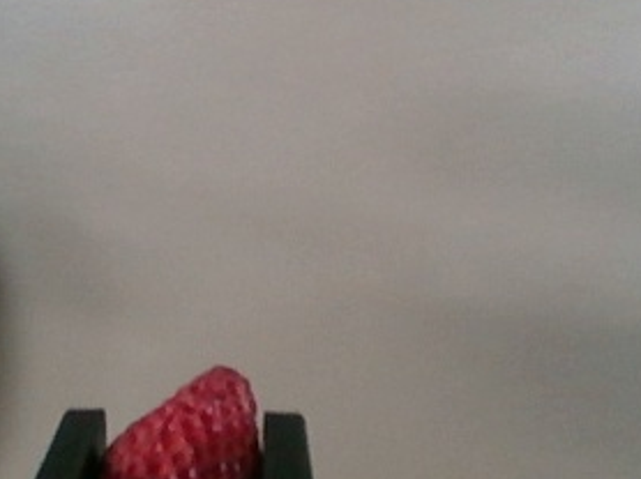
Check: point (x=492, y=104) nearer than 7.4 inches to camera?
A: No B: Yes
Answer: A: No
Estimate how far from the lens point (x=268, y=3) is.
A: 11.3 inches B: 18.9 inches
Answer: A: 11.3 inches
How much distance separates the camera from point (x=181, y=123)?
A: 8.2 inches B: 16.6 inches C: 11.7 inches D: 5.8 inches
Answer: C: 11.7 inches
